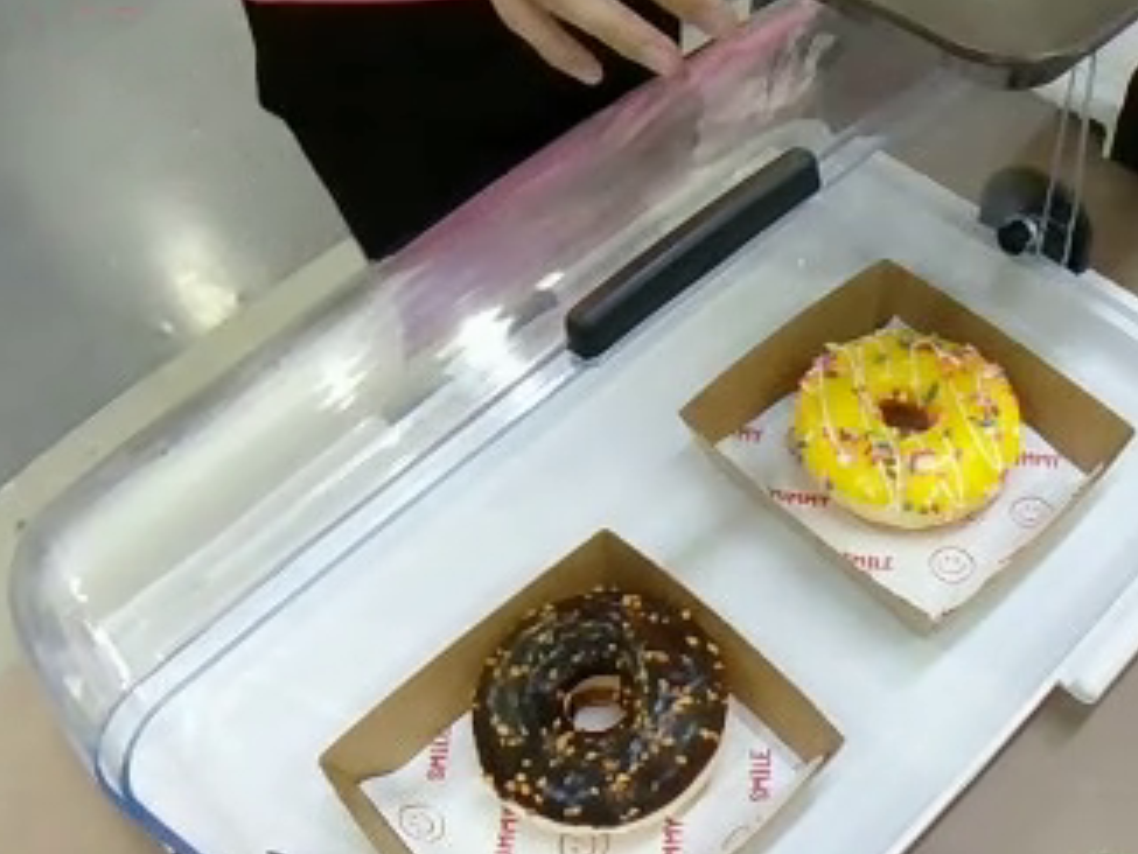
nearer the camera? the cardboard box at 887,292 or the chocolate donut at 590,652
the chocolate donut

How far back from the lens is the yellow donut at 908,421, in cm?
51.9 cm

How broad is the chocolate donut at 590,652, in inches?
3.6 in

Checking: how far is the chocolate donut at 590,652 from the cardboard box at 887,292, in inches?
8.6 in

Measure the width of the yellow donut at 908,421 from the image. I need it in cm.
9.2 cm

